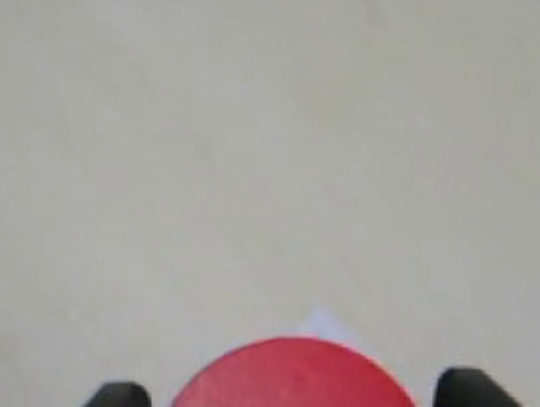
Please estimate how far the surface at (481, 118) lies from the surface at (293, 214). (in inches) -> I get 2.0 inches.
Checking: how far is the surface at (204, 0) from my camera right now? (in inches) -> I'd estimate 10.3 inches.
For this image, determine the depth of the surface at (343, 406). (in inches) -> It's 4.7 inches away.
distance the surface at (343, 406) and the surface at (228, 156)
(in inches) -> Roughly 5.0 inches.
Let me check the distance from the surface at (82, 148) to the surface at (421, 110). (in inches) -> That's roughly 3.3 inches.
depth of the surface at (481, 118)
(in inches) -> About 9.5 inches.
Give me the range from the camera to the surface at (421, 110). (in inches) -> Maybe 9.5 inches.
